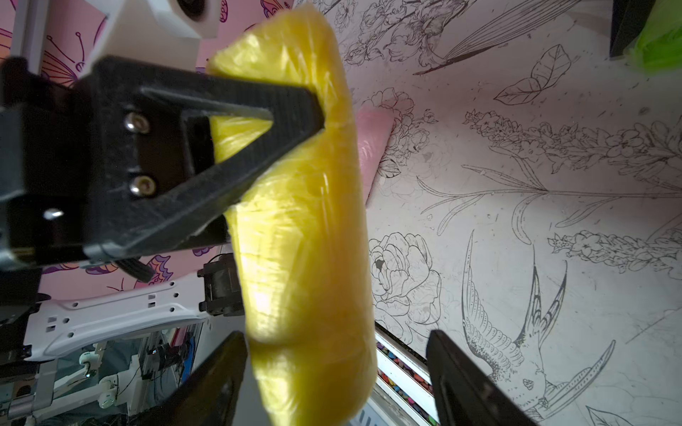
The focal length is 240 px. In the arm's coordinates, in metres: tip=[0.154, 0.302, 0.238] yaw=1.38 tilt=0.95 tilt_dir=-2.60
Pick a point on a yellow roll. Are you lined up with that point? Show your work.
Yellow roll: pixel (302, 220)
Spot straight below the gripper: (336, 345)
Gap right in the picture ≈ 0.004 m
Gap up in the picture ≈ 0.044 m
Picture right, in the arm's axes = (cos(yaw), sin(yaw)) = (cos(1.38), sin(1.38)) = (0.190, 0.982)
Picture up, in the arm's axes = (-sin(yaw), cos(yaw)) = (-0.982, 0.190)
Move = gap right * picture right + gap up * picture up = 0.004 * (0.190, 0.982) + 0.044 * (-0.982, 0.190) = (-0.042, 0.012) m
Target = tip + move = (0.154, 0.302) + (-0.042, 0.012) = (0.112, 0.314) m
Distance to move = sqrt((-0.042)^2 + 0.012^2) = 0.044 m
Lined up (within 0.02 m)? 0.044 >= 0.02, so no
